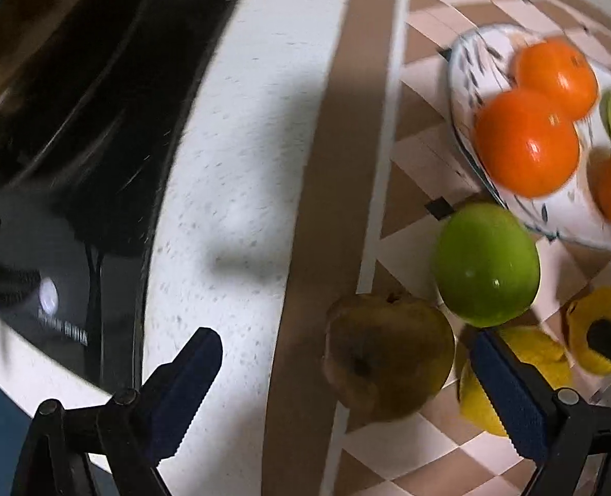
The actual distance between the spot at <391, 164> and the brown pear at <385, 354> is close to 113 mm.
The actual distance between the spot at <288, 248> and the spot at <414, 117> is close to 112 mm.
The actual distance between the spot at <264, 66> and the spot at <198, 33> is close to 72 mm.
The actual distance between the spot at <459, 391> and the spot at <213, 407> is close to 152 mm.
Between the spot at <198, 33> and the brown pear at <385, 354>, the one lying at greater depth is the spot at <198, 33>.
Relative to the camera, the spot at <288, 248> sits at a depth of 178 mm.
